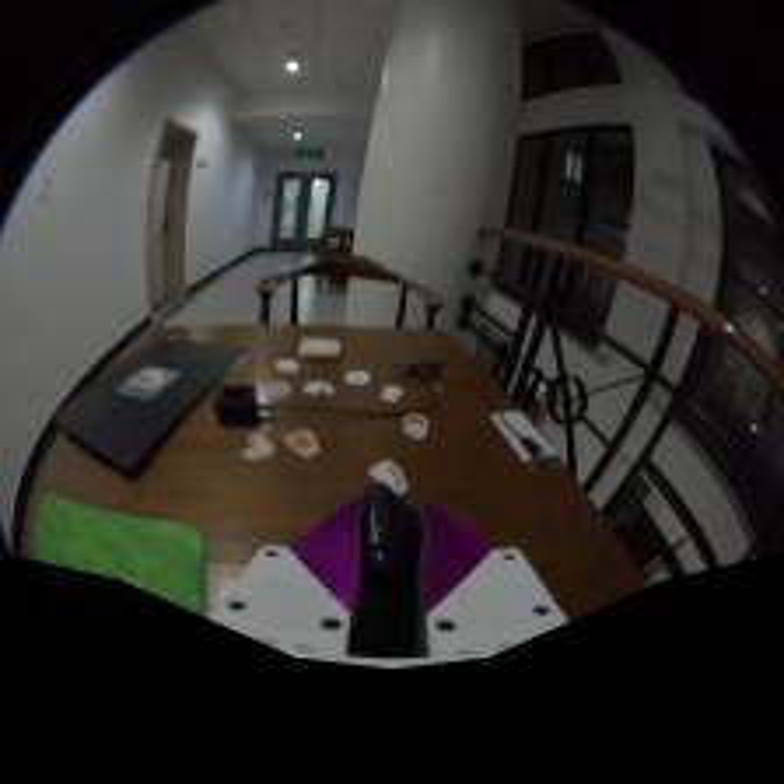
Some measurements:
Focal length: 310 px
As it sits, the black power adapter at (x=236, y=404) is 1.3 inches tall.
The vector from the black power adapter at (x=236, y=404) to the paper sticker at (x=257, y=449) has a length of 2.3 inches.
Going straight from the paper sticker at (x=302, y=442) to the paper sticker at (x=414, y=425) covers 5.5 inches.
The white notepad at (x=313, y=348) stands 0.7 inches high.
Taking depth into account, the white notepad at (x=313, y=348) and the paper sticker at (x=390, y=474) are 10.9 inches apart.
